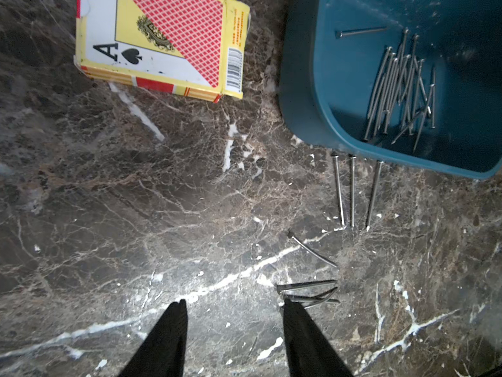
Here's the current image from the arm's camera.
Camera frame vertical offset sign from the gripper axis for the nails located at column 402, row 84: Up
TCP correction for the card box located at column 163, row 47: Left: 2 inches, up: 4 inches
forward reach from the jaw tips to the nails located at column 402, row 84: 8 inches
lateral correction for the nails located at column 402, row 84: Right
the bent nail located at column 310, row 250 L-R distance from jaws: Right: 3 inches
